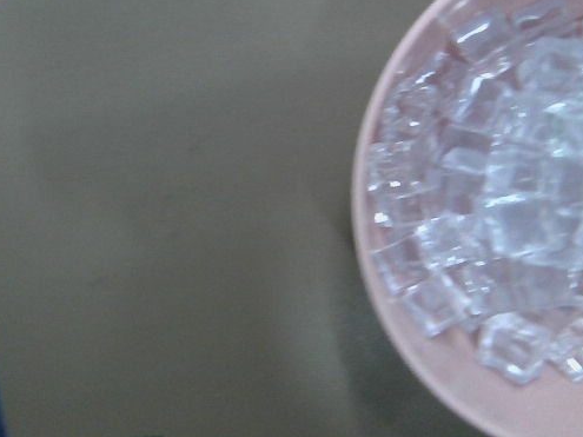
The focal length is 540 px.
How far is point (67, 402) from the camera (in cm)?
30.1
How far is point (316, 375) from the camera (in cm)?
30.0
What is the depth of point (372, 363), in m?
0.30
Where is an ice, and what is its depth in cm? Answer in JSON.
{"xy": [512, 345], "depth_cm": 24.9}
